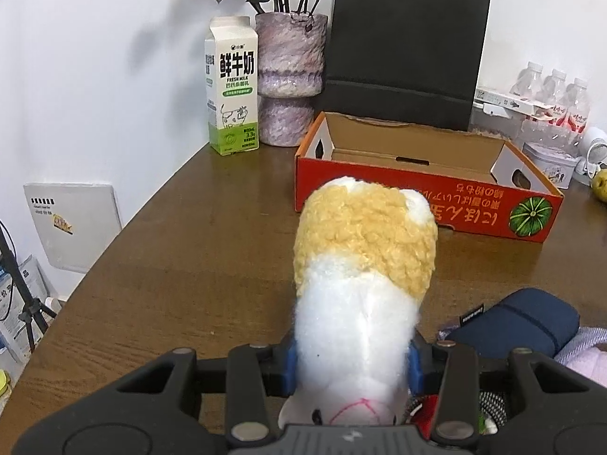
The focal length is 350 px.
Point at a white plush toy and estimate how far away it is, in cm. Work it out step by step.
Pixel: (367, 240)
Edges: (297, 300), (418, 311)
Size in the image = √((418 - 297)² + (311 - 300)²) = 121 px
True size ≈ 4.4 cm
Distance = focal length · true size / size in the image = 350 · 4.4 / 121 = 12.7 cm
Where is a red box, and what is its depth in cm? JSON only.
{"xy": [478, 184], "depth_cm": 37.1}
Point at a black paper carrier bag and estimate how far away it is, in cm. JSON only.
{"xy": [406, 42], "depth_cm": 49.9}
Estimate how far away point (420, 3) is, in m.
0.460
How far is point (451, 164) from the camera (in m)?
0.592
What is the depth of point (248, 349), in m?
0.098
